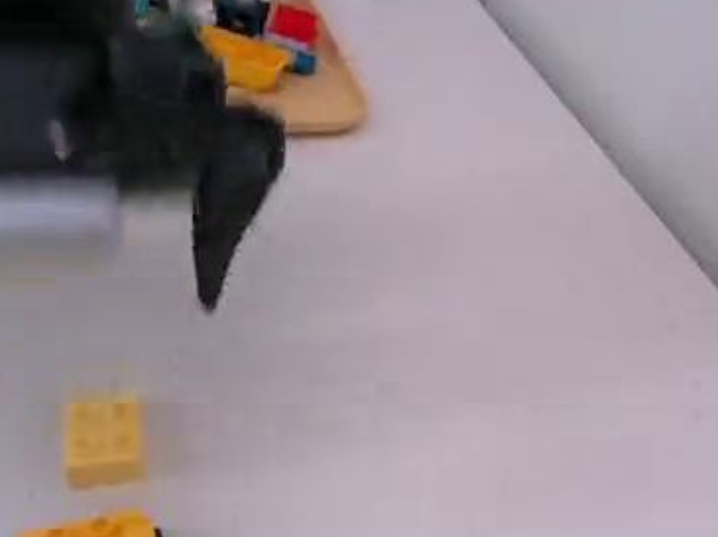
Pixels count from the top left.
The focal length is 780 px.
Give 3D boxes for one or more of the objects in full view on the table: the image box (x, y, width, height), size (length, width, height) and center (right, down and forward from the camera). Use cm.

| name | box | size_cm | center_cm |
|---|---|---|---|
| yellow toy block | [63, 395, 83, 93] | [3.6, 3.2, 1.8] | [-11.5, 8.0, 35.7] |

